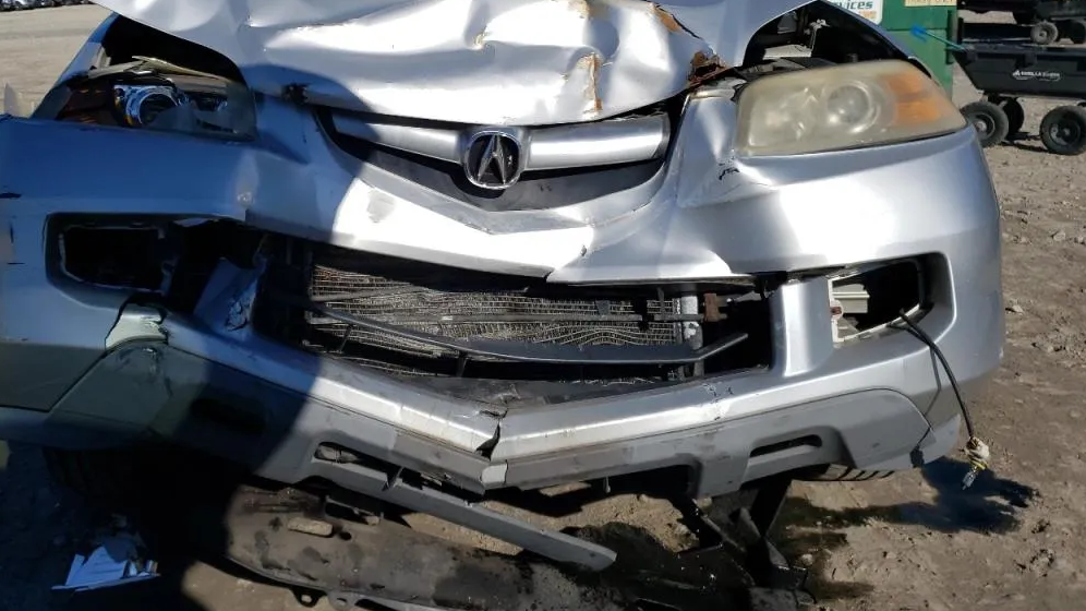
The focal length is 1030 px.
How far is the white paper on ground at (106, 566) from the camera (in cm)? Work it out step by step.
Edges: (53, 587), (157, 568)
Real size ≈ 24.2 cm
Apparent size = √((157 − 53)² + (587 − 568)²) = 106 px
Distance from the camera = focal length × real size ÷ apparent size = 1030 × 24.2 ÷ 106 = 235.2 cm
